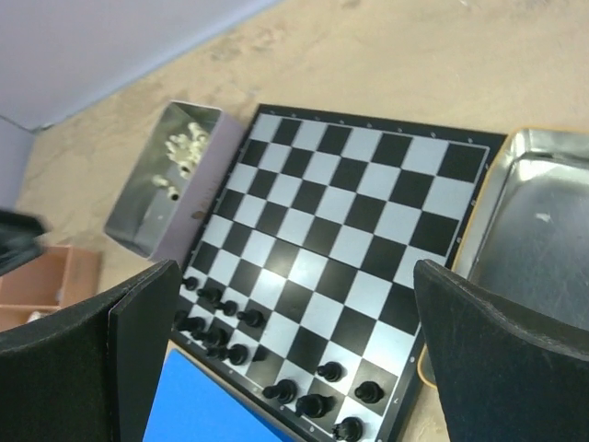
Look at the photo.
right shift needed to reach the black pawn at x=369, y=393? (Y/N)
Y

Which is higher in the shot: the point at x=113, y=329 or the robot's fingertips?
the robot's fingertips

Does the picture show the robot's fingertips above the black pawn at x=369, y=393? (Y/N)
Y

